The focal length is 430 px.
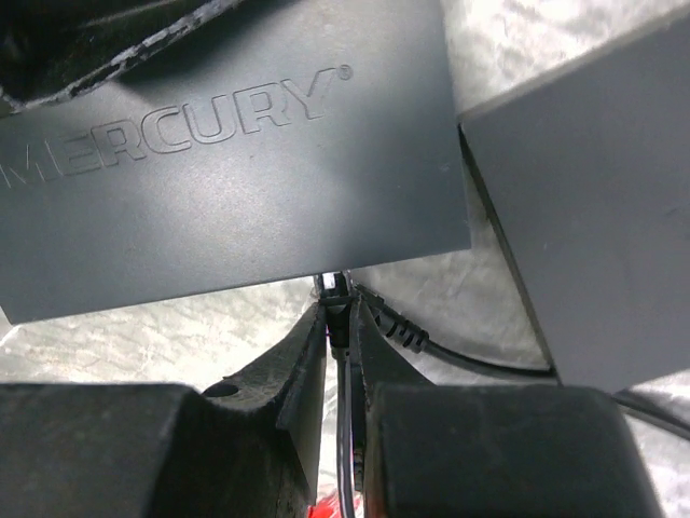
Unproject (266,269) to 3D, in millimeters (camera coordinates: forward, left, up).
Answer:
(127, 26, -4)

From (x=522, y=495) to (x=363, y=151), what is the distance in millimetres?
99

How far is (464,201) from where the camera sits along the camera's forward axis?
119 millimetres

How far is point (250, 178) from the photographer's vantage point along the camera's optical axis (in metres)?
0.120

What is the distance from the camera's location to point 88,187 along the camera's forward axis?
0.124 meters

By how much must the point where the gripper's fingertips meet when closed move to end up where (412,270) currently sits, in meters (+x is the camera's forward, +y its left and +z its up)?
(0.004, -0.027, 0.014)

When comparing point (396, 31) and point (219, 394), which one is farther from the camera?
point (396, 31)

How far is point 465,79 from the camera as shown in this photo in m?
0.129

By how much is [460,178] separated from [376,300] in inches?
2.18

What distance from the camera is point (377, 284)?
15.6 cm

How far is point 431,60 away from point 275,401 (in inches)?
3.63

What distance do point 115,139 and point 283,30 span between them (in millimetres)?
56

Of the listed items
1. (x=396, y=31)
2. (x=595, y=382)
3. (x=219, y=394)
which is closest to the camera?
(x=219, y=394)

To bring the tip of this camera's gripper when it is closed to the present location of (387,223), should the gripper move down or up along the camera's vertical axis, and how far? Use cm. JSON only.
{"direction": "up", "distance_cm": 2.8}

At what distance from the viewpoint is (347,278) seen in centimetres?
14.3

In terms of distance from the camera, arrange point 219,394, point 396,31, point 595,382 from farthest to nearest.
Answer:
point 595,382, point 396,31, point 219,394

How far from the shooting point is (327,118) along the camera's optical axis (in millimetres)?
115

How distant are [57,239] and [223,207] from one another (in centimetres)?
5.4

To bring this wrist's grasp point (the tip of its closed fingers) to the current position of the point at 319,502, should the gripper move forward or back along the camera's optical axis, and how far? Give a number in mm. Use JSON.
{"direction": "forward", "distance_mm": 49}

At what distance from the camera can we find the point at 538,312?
0.127 m

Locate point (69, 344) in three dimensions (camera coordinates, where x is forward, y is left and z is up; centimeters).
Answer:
(18.0, 12.2, -3.8)

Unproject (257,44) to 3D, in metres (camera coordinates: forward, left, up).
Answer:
(0.110, 0.025, 0.055)

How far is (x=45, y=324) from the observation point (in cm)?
17.7

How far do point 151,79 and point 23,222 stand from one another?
0.202ft

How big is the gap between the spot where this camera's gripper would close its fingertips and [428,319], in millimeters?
36

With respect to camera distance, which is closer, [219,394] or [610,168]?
[219,394]
